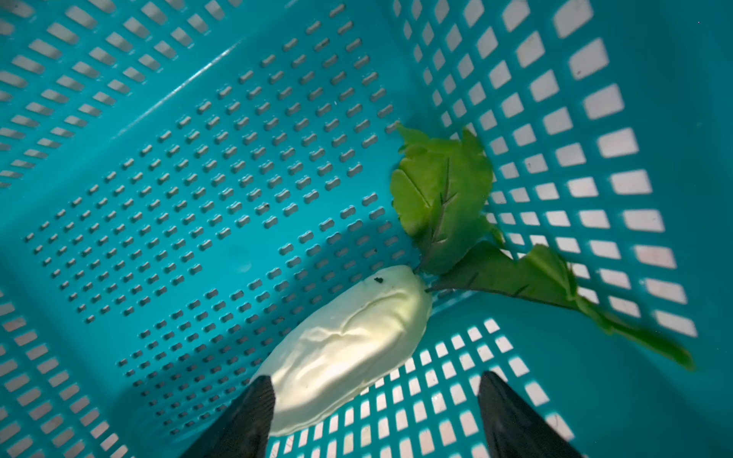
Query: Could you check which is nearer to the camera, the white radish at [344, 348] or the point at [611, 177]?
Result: The point at [611, 177]
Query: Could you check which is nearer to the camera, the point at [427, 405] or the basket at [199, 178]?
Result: The point at [427, 405]
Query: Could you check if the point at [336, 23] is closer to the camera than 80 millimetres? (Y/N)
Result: N
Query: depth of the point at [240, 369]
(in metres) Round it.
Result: 0.19 metres
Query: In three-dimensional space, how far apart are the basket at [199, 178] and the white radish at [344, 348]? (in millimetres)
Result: 132 millimetres
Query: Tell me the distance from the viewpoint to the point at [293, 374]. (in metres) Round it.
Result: 0.13 metres
